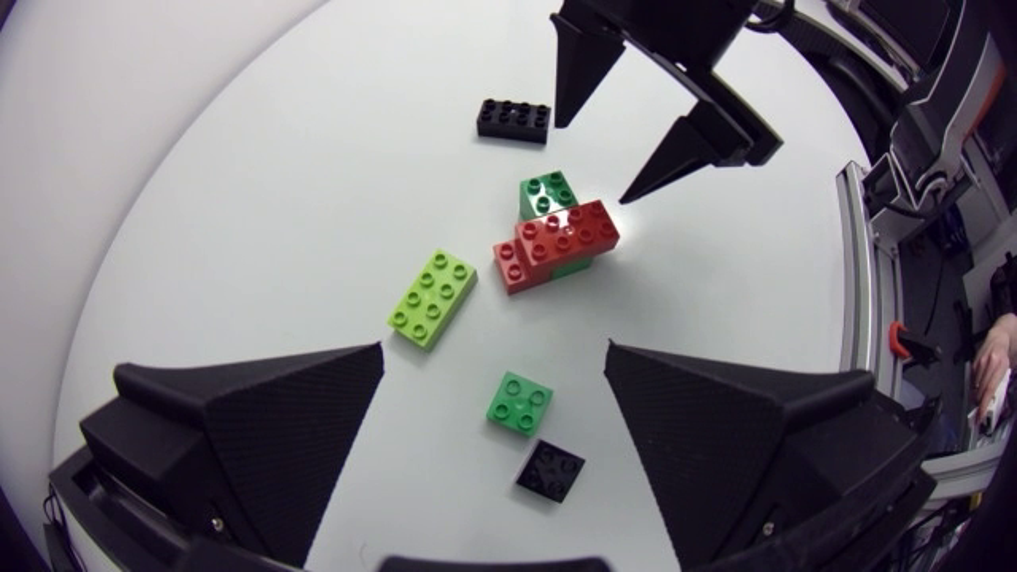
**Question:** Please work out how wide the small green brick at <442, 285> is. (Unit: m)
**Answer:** Approximately 0.033m.

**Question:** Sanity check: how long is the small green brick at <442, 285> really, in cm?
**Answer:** close to 6.2cm

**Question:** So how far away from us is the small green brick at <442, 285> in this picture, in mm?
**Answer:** Roughly 234mm from the viewpoint.

